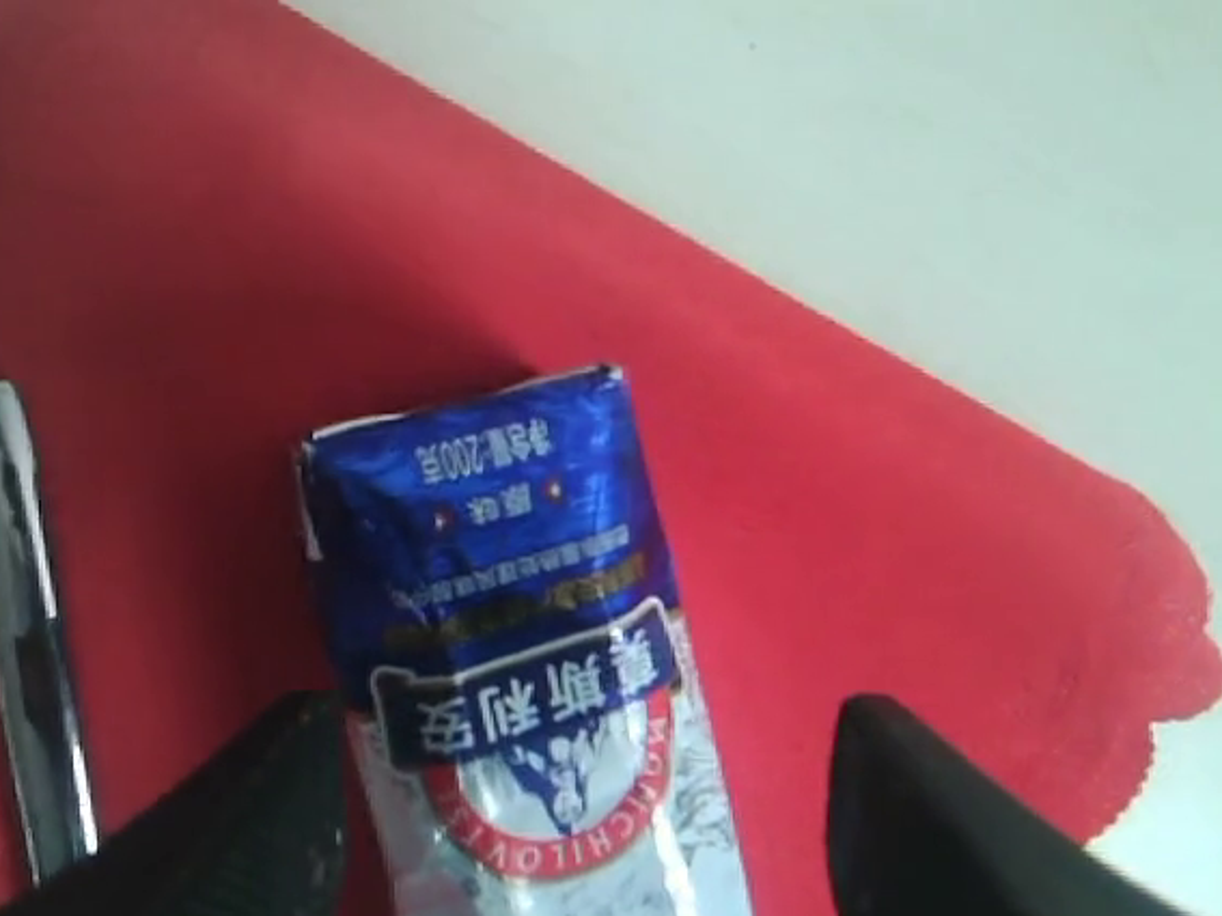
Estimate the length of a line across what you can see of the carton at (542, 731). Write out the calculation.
Physical size ≈ 4.9 cm
Edges: (360, 774), (702, 694)
Apparent size = √((702 − 360)² + (774 − 694)²) = 351 px
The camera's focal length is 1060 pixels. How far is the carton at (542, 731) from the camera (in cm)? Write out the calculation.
Distance from the camera = focal length × physical size / apparent size = 1060 × 4.9 / 351 = 14.8 cm
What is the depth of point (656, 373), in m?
0.188
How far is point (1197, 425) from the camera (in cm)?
23.9
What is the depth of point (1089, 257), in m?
0.228
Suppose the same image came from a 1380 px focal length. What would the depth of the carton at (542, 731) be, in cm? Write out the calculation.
Distance from the camera = focal length × physical size / apparent size = 1380 × 4.9 / 351 = 19.3 cm
